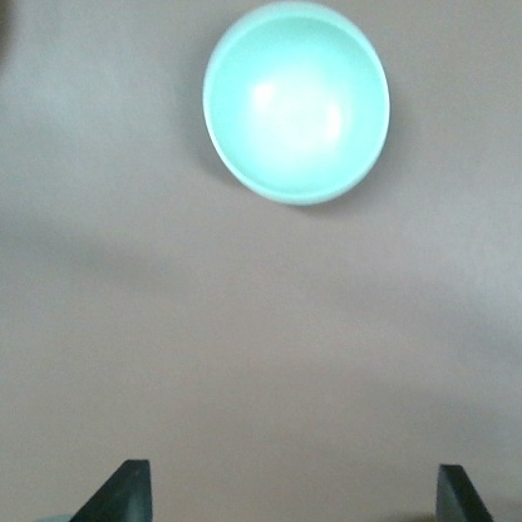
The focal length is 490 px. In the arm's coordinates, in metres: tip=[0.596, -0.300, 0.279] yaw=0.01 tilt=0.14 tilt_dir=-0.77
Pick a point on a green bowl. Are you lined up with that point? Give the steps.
Green bowl: pixel (298, 107)
Where the gripper would land: (282, 318)
Error right in the image ~ 0.020 m
Error up in the image ~ 0.178 m
Image right, in the arm's axes = (cos(yaw), sin(yaw)) = (cos(0.01), sin(0.01)) = (1.000, 0.010)
Image up, in the arm's axes = (-sin(yaw), cos(yaw)) = (-0.010, 1.000)
Move = error right * image right + error up * image up = 0.020 * (1.000, 0.010) + 0.178 * (-0.010, 1.000) = (0.018, 0.178) m
Goal = tip + move = (0.596, -0.300) + (0.018, 0.178) = (0.614, -0.122) m
Distance to move = sqrt(0.018**2 + 0.178**2) = 0.179 m
Lined up (within 0.02 m)? 0.179 >= 0.02, so no
